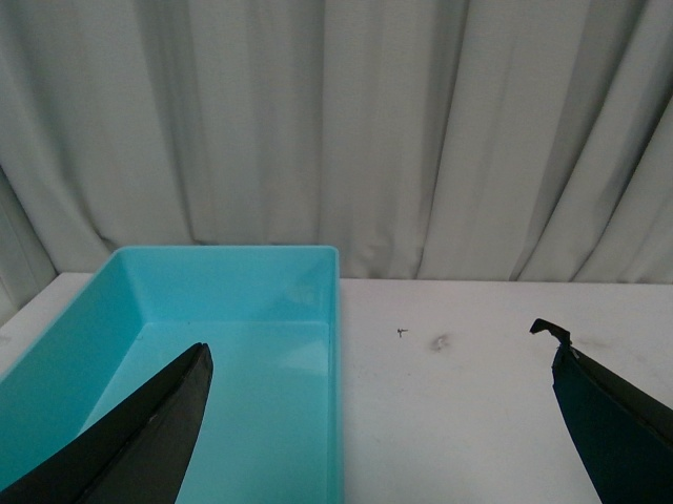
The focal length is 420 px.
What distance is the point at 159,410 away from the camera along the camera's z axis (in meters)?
0.075

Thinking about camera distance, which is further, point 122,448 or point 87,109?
point 87,109

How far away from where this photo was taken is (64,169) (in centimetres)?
48.3

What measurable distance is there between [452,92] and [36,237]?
0.547 meters

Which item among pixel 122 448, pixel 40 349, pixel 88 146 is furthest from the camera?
pixel 88 146

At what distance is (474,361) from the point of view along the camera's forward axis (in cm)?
45.5

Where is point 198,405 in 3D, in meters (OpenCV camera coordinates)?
(-0.030, 0.032, 0.092)

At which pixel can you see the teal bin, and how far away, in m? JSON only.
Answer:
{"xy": [335, 314], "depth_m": 0.376}

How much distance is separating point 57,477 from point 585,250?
0.619 meters

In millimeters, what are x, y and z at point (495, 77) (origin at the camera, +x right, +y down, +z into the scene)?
(159, -180, 414)

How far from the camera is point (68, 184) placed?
49.3cm

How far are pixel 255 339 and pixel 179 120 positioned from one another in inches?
10.17

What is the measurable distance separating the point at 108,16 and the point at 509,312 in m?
0.543

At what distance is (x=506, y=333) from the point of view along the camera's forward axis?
0.496 metres

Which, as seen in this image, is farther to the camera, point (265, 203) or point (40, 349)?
point (265, 203)

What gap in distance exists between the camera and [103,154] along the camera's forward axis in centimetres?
47.8

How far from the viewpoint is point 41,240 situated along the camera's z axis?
0.552 m

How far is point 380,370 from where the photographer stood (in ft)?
1.446
